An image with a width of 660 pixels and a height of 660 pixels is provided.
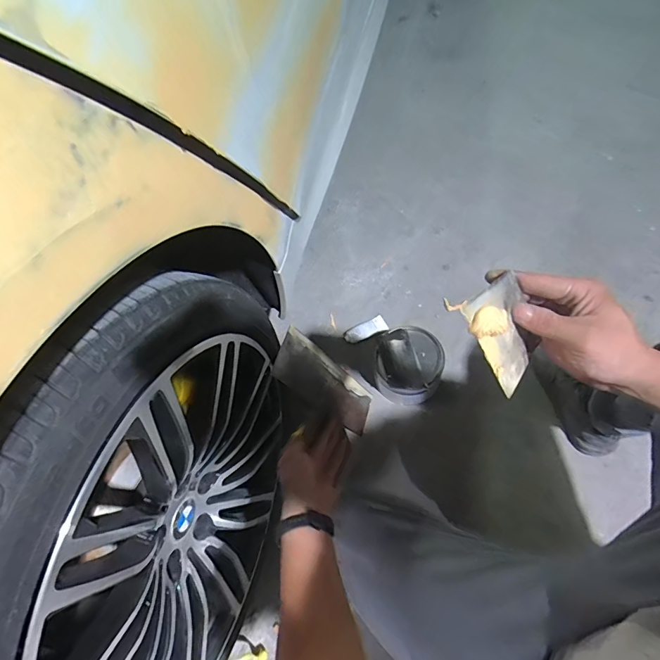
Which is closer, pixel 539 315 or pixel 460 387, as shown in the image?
pixel 539 315

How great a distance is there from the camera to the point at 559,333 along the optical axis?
1.095 ft

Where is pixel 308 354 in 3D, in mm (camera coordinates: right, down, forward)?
(-40, 45, 740)

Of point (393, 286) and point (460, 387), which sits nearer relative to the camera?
point (460, 387)

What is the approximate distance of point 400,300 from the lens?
3.348 ft

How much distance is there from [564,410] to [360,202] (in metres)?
0.756

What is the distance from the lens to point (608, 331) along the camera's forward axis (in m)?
0.321

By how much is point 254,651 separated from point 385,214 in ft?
3.437

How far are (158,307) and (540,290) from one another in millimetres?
360

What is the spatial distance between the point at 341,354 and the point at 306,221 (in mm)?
325

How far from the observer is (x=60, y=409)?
29.8cm

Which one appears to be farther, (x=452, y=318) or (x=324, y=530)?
(x=452, y=318)

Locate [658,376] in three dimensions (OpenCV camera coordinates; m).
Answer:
(0.273, 0.038, 0.329)

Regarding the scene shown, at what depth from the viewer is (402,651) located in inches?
19.32

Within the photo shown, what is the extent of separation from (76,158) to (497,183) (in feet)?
3.735

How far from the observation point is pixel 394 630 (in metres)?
0.498

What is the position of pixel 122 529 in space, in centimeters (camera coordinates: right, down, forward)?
(-19.3, 18.5, 36.8)

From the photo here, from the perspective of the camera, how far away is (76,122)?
249 mm

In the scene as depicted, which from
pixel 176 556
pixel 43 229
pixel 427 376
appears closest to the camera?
pixel 43 229

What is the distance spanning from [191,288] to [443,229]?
83.5 centimetres

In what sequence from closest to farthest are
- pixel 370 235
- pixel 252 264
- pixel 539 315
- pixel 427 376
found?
pixel 539 315 < pixel 252 264 < pixel 427 376 < pixel 370 235

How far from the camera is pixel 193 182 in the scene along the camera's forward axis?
1.195 ft

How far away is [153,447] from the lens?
0.396m
